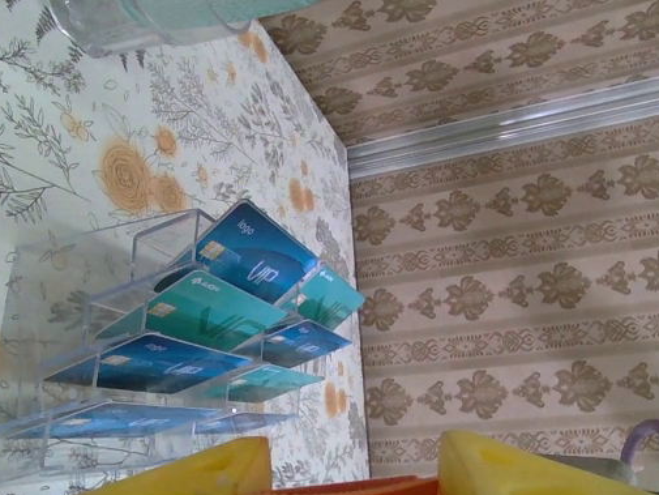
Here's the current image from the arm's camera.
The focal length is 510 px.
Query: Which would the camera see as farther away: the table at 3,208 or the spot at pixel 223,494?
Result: the table at 3,208
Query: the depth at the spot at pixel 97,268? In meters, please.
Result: about 0.281 m
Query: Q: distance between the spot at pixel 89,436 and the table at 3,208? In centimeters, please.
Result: about 11.6 cm
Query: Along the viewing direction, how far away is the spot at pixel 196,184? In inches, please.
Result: about 15.4 in
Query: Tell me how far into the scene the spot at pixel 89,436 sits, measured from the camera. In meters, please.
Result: about 0.248 m
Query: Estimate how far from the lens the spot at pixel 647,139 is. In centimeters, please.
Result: about 72.9 cm
